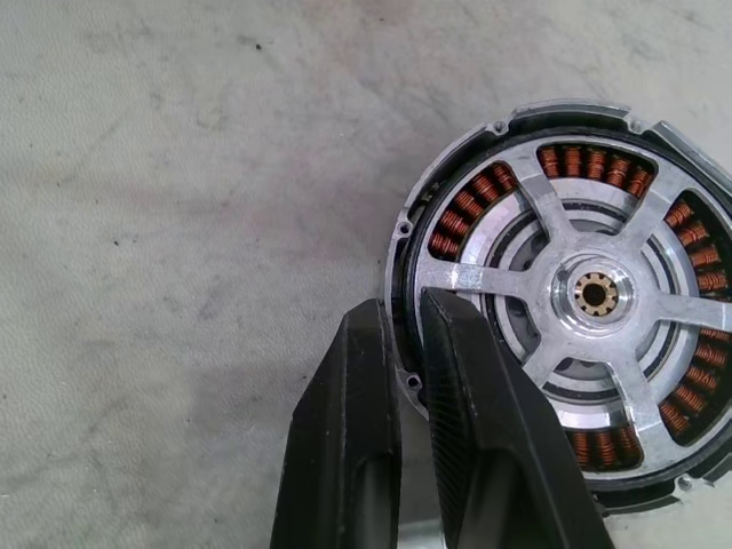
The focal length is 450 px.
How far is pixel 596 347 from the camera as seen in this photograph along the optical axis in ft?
0.312

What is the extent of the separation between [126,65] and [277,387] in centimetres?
9.7

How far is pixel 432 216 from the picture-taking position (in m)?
0.103

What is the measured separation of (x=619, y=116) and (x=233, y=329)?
10.7cm

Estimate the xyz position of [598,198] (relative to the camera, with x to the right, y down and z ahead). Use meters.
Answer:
(0.056, -0.018, 0.106)

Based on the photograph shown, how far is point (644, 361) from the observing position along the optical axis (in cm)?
9.9

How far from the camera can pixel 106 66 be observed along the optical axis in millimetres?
121

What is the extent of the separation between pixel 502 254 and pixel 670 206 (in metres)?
0.040

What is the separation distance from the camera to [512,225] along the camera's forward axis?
105 mm

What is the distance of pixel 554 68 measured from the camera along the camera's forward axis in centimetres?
15.9

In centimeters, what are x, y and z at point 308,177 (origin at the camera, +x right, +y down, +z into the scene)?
(-1.5, -2.7, 12.6)

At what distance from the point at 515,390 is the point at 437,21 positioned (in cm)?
13.3

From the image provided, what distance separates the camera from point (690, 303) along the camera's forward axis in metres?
0.098

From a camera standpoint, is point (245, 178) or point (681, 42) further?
point (681, 42)

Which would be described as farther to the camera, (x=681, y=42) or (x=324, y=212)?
(x=681, y=42)

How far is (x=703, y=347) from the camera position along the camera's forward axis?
0.328 feet

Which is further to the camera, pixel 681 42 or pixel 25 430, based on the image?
pixel 681 42

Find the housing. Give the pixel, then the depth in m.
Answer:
(595, 297), 0.097 m
